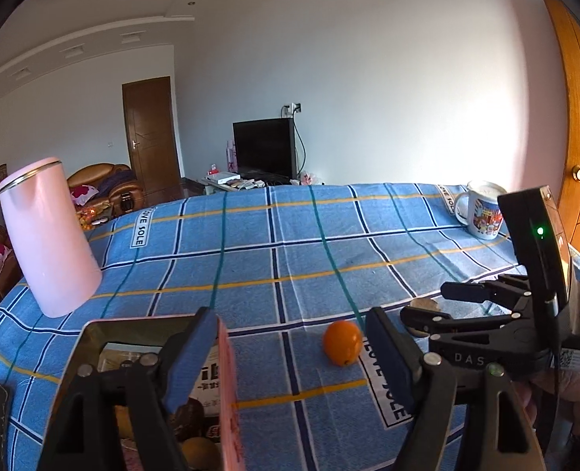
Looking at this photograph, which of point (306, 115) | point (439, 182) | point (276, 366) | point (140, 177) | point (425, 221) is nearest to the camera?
point (276, 366)

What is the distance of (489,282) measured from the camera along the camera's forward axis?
6.48 inches

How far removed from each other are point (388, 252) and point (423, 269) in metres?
0.061

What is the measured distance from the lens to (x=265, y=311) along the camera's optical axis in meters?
0.247

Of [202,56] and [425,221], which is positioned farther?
[202,56]

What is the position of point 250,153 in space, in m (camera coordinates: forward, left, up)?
(1.919, 0.326, 0.682)

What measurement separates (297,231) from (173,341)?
310 millimetres

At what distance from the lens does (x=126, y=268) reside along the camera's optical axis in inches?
12.81

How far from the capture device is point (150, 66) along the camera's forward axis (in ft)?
9.409

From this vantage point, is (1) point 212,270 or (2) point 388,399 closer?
(2) point 388,399

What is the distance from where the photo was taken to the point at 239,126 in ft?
6.244

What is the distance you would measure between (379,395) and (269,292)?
0.167 metres

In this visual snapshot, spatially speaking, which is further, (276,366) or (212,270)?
(212,270)

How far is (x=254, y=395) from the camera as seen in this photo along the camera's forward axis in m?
0.160

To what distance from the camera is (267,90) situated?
69.16 inches

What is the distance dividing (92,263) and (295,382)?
34.6 cm

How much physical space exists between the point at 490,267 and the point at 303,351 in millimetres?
314

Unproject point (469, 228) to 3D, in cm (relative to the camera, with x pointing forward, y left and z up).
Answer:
(39.3, -36.4, 1.8)

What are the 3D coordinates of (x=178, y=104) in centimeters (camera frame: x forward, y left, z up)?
(336.4, 186.9, 224.1)

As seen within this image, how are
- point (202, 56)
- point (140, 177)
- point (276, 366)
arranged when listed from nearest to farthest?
point (276, 366) < point (202, 56) < point (140, 177)

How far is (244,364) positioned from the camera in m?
0.188

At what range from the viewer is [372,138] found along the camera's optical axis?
126.3cm

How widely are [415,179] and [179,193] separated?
3452 mm
